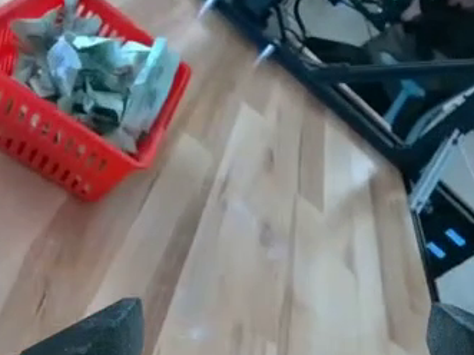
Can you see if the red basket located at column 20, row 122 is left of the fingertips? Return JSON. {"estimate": true}
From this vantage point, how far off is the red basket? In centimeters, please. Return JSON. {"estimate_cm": 25.2}
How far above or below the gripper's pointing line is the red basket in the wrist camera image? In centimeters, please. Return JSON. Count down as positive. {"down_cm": -3.3}
